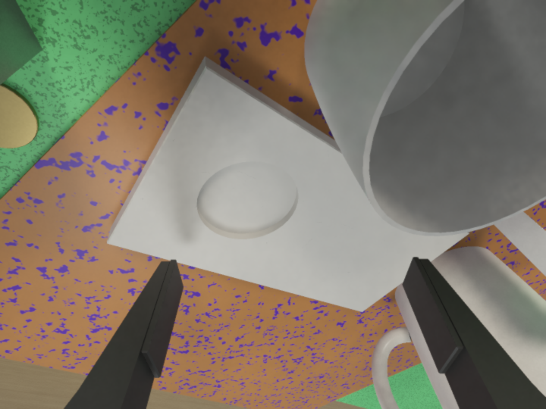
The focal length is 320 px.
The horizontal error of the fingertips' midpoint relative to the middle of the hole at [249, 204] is 2.5 cm.
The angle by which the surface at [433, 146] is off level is 85 degrees.
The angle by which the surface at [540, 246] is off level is 90 degrees.
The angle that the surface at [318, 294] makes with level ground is 0 degrees.
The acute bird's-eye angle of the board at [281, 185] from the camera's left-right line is 36 degrees.
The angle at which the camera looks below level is 47 degrees.
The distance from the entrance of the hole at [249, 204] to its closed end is 0.4 cm.
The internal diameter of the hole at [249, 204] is 4.3 cm.
